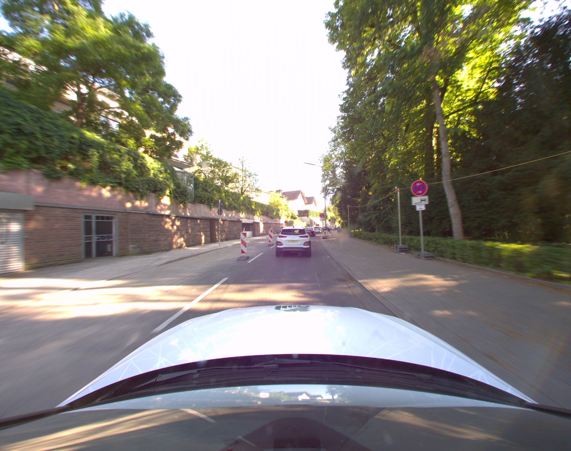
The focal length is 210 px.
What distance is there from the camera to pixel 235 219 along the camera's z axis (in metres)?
27.7

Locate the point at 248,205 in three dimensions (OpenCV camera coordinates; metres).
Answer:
(-6.22, -2.75, 32.40)

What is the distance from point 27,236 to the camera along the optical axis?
758 centimetres

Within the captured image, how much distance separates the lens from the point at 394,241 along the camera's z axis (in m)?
12.0

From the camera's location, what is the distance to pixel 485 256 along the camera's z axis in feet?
20.1

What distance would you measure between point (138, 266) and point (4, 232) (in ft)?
12.8

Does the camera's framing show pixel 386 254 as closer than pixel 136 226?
Yes

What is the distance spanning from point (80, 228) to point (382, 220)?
724 inches

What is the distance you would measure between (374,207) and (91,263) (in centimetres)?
1919

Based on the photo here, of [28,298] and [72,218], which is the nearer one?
[28,298]

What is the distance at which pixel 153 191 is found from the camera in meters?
13.7

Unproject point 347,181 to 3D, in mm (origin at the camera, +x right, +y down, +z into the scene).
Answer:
(6641, -4752, 24246)

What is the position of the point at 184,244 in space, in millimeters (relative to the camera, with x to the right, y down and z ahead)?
(-7556, 1407, 15404)

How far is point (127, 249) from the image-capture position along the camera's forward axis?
37.1 feet

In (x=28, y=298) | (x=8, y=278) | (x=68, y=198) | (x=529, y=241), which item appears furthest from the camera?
(x=529, y=241)

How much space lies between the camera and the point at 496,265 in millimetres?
5995

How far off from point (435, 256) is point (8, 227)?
15.2m

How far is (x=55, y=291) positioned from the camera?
18.5 ft

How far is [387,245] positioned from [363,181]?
11822 mm

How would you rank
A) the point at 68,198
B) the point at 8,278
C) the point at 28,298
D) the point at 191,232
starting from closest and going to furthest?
the point at 28,298, the point at 8,278, the point at 68,198, the point at 191,232

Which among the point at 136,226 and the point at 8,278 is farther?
the point at 136,226

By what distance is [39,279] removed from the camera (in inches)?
264

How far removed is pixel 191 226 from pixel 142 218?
16.2ft
